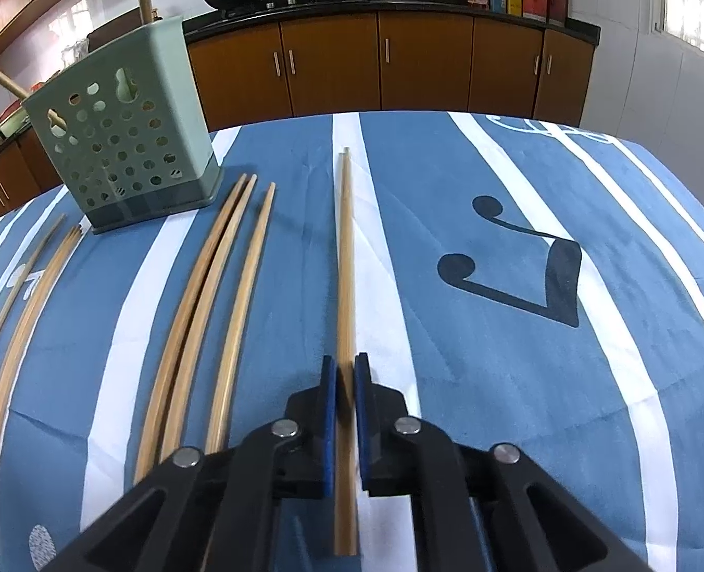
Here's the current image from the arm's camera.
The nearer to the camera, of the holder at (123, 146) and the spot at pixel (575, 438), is the spot at pixel (575, 438).
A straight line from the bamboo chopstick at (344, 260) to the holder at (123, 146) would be 17.8 centimeters long.
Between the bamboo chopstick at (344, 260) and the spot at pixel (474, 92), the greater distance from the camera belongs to the spot at pixel (474, 92).
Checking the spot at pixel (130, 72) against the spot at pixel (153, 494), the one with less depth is the spot at pixel (153, 494).
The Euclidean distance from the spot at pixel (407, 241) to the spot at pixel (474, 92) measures 144.7 centimeters.
